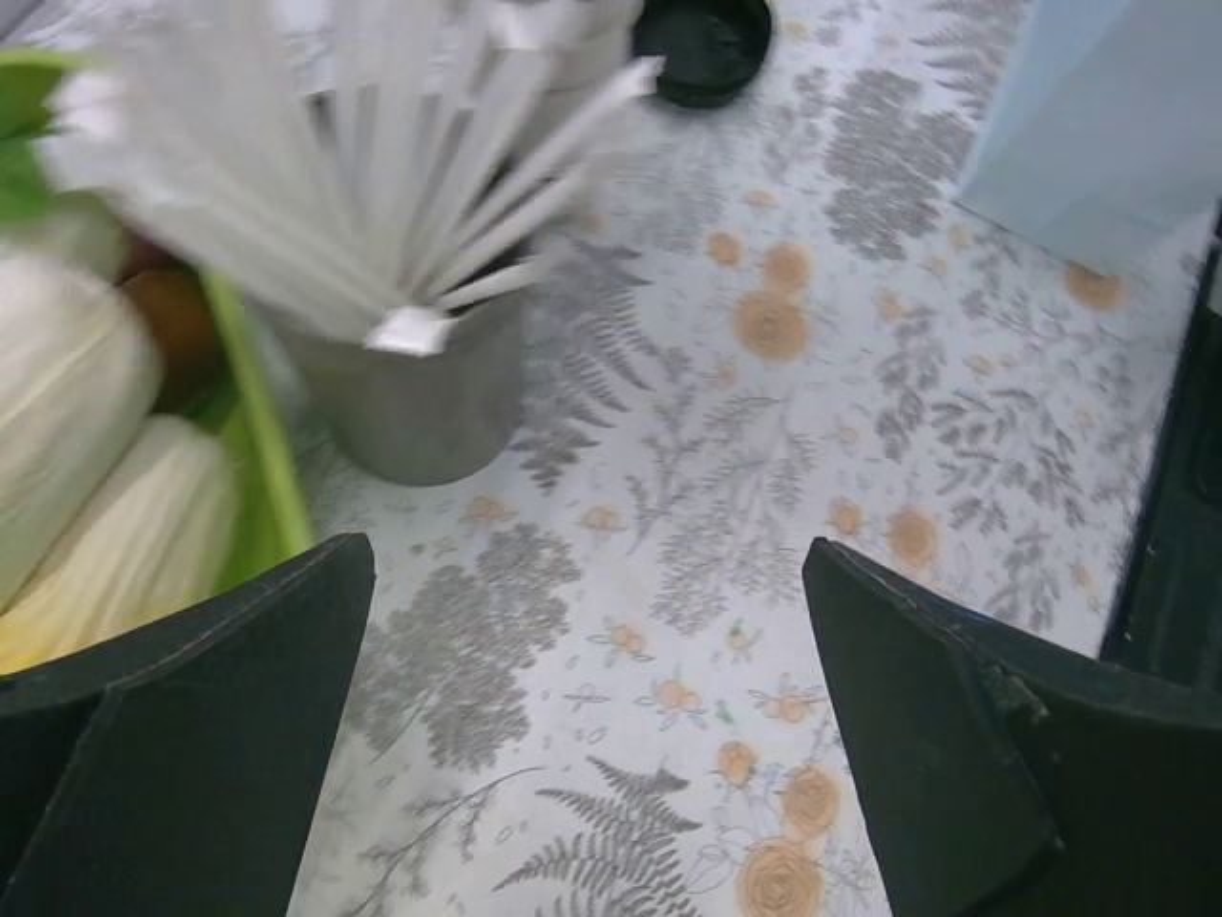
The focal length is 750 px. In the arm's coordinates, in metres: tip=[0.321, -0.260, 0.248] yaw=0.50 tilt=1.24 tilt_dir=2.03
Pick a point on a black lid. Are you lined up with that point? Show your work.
Black lid: at (715, 42)
Going straight down, the gripper lands at: (542, 666)
Offset right in the picture ≈ 0.095 m
Offset up in the picture ≈ 0.378 m
Picture right, in the arm's axes = (cos(yaw), sin(yaw)) = (cos(0.50), sin(0.50)) = (0.878, 0.479)
Picture up, in the arm's axes = (-sin(yaw), cos(yaw)) = (-0.479, 0.878)
Move = offset right * picture right + offset up * picture up = 0.095 * (0.878, 0.479) + 0.378 * (-0.479, 0.878) = (-0.098, 0.377) m
Goal = tip + move = (0.321, -0.260) + (-0.098, 0.377) = (0.223, 0.117) m
Distance to move = sqrt((-0.098)^2 + 0.377^2) = 0.390 m
Lined up (within 0.02 m)? 0.390 >= 0.02, so no
